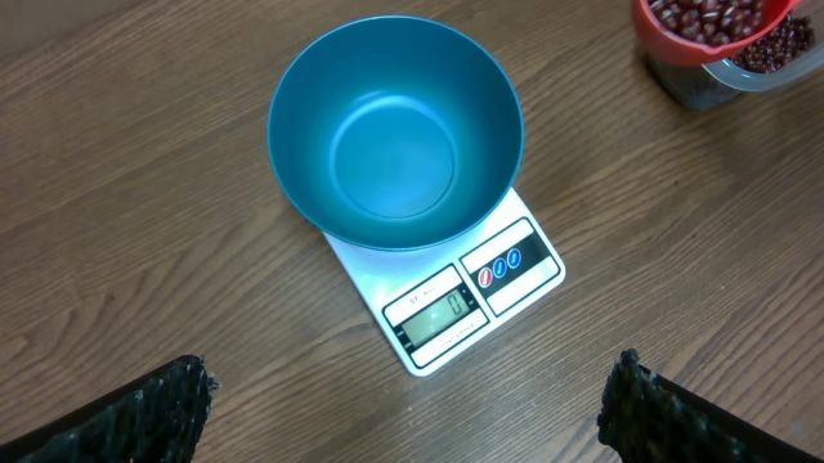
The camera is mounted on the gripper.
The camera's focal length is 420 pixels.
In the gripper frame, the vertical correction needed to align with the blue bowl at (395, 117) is 0.6cm up.
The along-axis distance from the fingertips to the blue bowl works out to 27.9cm.
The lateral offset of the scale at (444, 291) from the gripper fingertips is 2.4cm to the right.
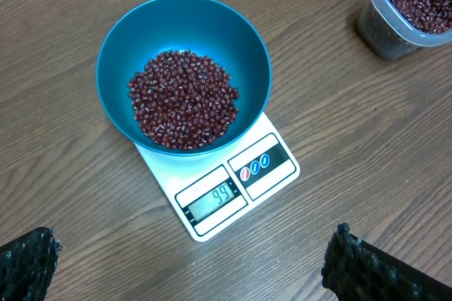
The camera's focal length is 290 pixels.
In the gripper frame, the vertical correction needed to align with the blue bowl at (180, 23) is 5.2cm up.
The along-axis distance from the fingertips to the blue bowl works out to 27.5cm.
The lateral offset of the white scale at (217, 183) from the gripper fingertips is 2.5cm to the right.
